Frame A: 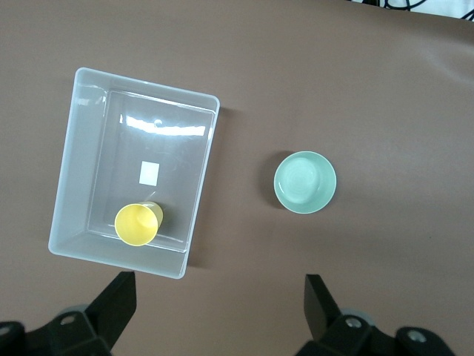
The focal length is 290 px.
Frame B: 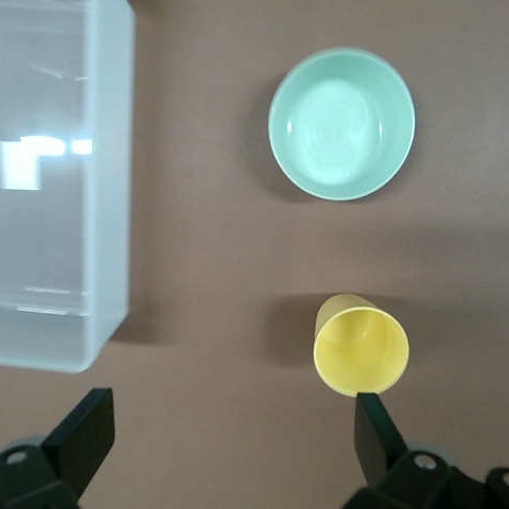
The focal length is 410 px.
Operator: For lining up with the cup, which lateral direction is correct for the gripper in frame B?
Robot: right
